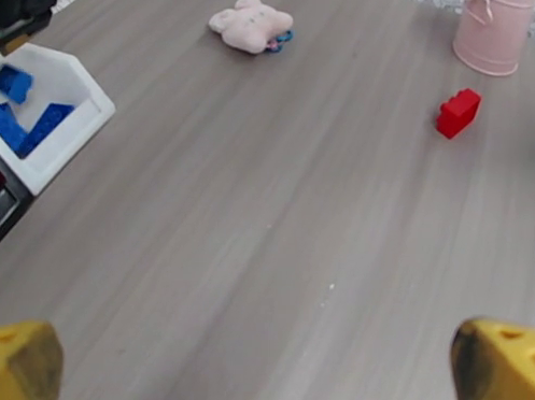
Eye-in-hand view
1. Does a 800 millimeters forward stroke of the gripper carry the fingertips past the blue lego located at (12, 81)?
Yes
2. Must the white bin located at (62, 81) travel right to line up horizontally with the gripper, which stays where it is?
Yes
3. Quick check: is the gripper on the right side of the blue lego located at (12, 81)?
Yes
